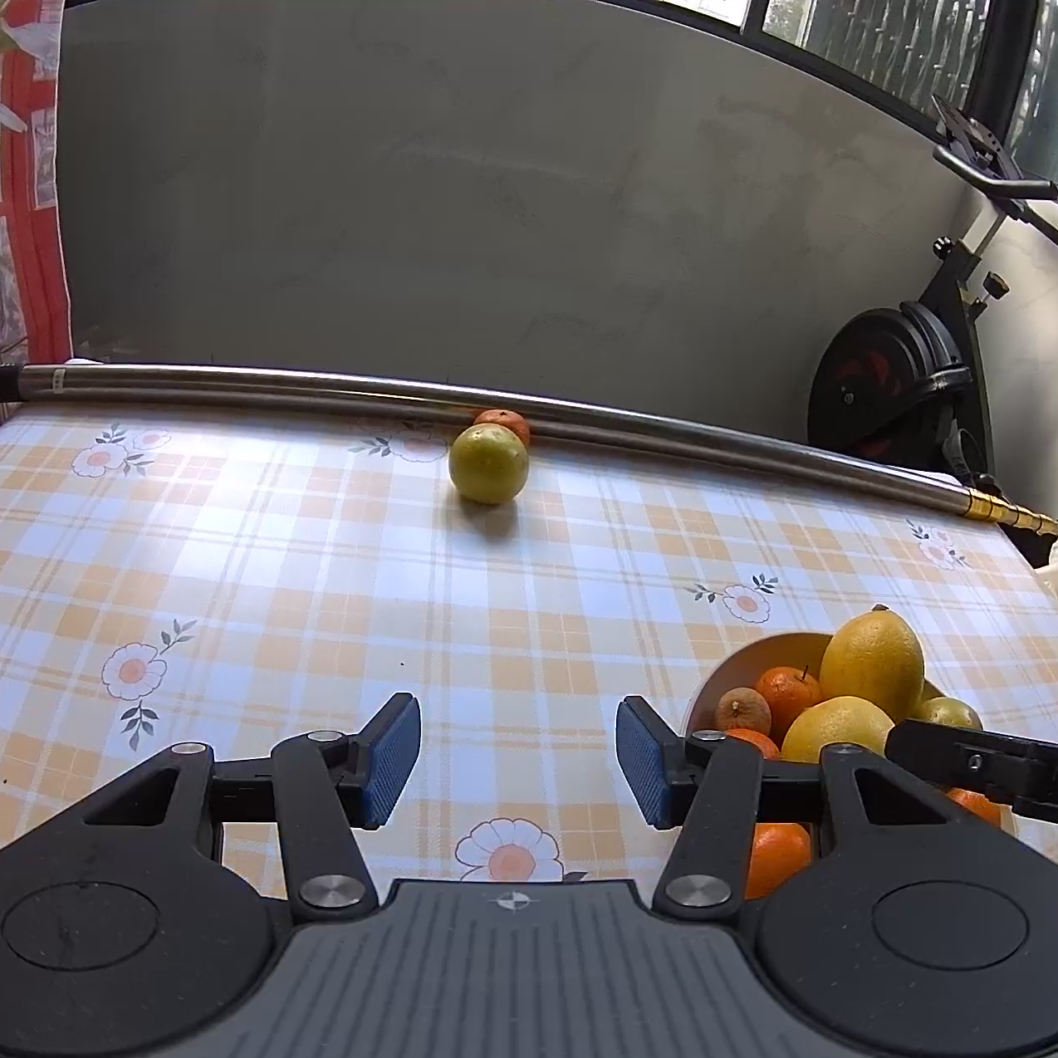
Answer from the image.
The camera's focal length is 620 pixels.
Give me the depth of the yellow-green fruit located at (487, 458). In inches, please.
roughly 13.6 inches

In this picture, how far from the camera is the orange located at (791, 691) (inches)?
roughly 10.2 inches

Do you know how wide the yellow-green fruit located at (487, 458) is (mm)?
roughly 46 millimetres

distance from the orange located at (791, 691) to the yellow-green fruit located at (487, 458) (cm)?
roughly 20.3 centimetres

